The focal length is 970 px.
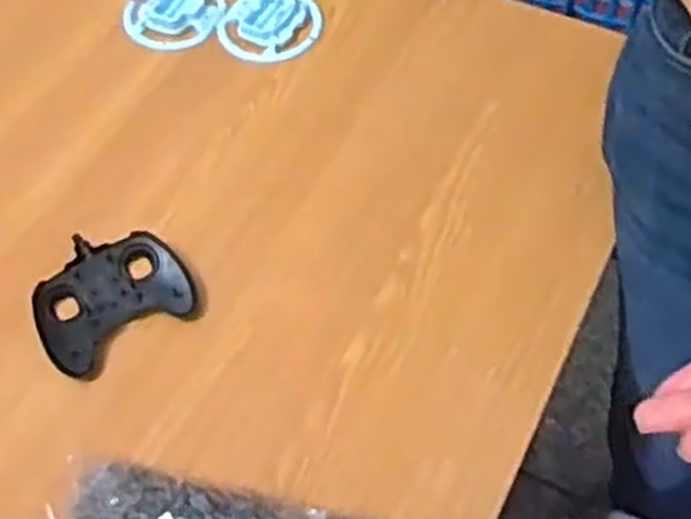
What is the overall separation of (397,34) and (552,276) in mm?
315

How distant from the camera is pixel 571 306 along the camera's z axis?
0.786 metres

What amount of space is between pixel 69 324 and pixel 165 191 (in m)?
0.160

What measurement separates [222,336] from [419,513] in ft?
0.693

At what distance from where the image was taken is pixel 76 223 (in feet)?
2.890

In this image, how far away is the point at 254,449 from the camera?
746mm

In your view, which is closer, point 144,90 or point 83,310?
point 83,310

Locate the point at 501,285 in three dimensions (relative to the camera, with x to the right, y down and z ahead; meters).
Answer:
(0.124, 0.018, 0.804)

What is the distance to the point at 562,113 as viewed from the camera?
87.6 cm

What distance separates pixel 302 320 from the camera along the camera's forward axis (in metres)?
0.807

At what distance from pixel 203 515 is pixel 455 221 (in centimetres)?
32.7

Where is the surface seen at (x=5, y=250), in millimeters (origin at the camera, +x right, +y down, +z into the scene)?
(-312, -10, 867)

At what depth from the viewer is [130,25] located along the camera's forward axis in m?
1.011

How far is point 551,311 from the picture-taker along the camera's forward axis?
0.787 meters

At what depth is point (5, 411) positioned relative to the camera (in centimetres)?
77.4

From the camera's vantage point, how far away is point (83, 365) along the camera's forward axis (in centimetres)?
78.8

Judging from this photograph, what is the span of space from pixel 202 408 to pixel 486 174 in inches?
12.46

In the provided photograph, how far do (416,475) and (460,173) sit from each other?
273 millimetres

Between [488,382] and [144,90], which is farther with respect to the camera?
[144,90]

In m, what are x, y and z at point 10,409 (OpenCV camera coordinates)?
(-0.270, 0.118, 0.775)
